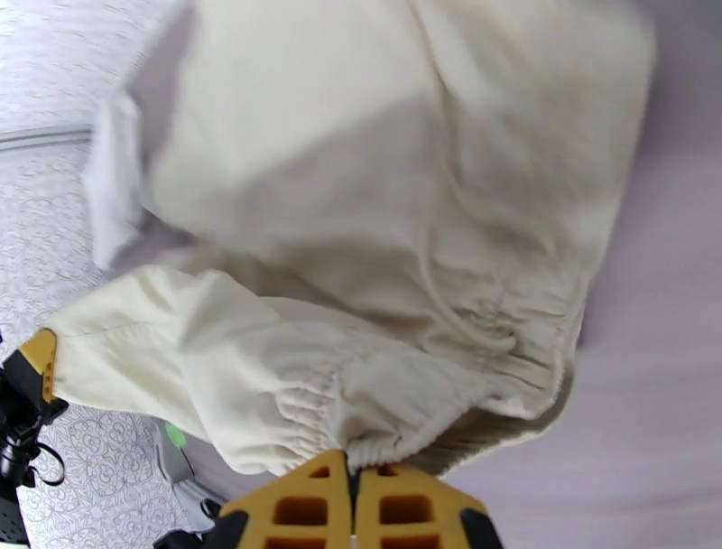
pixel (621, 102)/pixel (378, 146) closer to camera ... pixel (621, 102)
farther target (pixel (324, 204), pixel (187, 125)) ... pixel (187, 125)
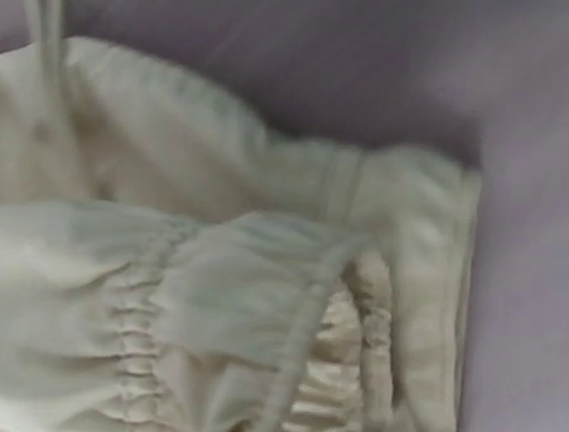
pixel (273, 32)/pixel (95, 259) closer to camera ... pixel (95, 259)
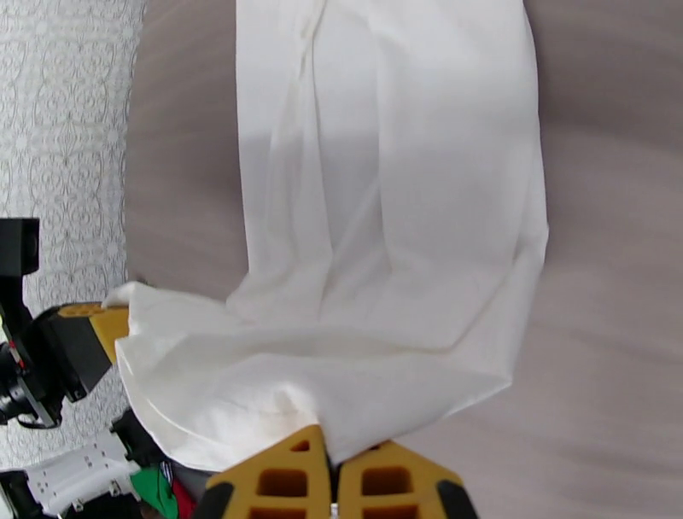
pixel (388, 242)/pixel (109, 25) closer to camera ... pixel (388, 242)
